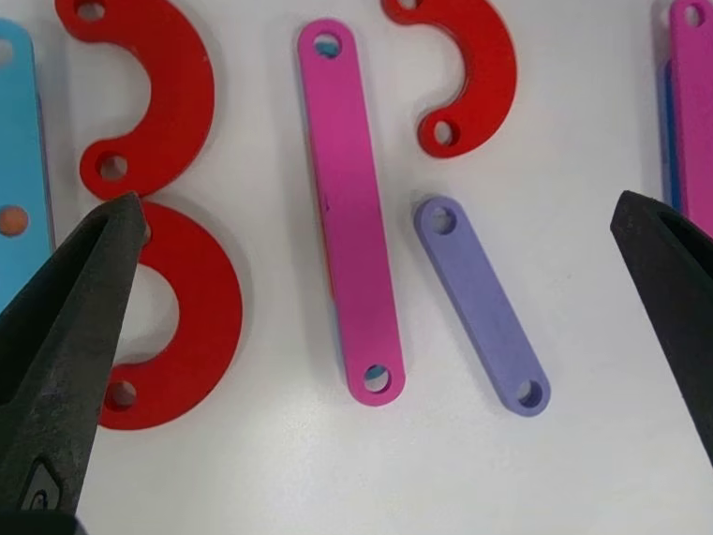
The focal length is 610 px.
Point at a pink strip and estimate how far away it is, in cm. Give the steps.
Position in the image: (339, 135)
Edge pixels: (321, 19), (379, 404)
Size in the image = √((379 - 321)² + (404 - 19)²) = 389 px
True size ≈ 13.2 cm
Depth = focal length · true size / size in the image = 610 · 13.2 / 389 = 20.7 cm
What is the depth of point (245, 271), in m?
0.205
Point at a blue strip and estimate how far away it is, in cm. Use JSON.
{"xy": [7, 158], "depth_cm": 17.8}
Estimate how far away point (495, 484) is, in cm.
22.2
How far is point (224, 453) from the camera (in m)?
0.201
